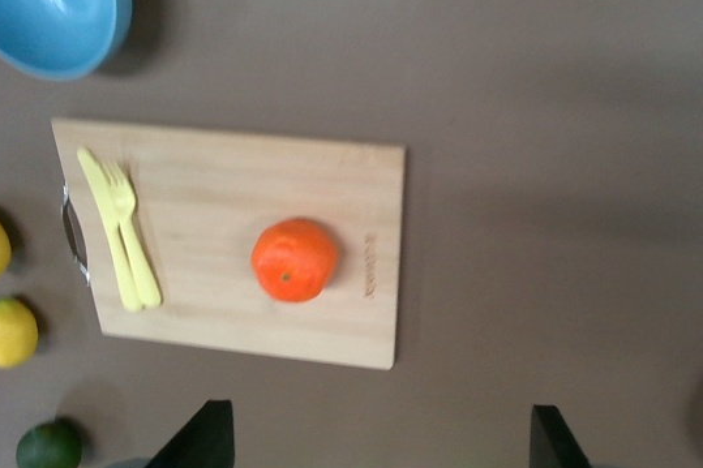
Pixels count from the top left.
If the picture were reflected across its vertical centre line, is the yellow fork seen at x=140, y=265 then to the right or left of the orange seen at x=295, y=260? right
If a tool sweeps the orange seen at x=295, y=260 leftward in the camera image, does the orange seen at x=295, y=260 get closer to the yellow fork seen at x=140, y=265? yes
